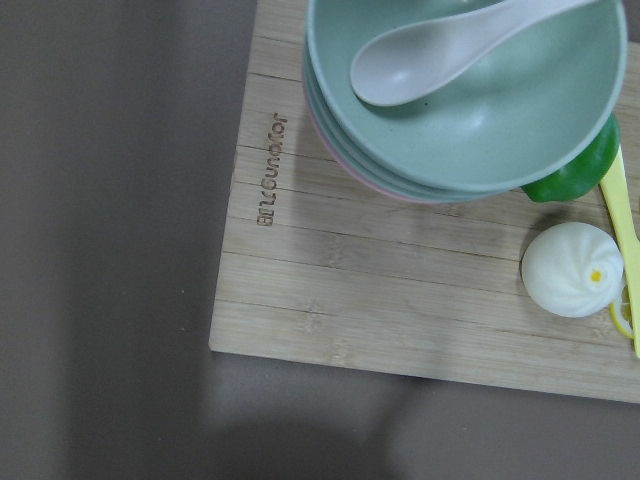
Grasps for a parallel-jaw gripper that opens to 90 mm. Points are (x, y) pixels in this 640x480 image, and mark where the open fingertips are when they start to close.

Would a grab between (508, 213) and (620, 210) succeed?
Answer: No

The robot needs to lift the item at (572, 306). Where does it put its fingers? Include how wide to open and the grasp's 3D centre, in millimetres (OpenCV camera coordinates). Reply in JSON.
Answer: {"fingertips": [[546, 327], [575, 206]], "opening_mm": 81, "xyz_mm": [155, 19, 299]}

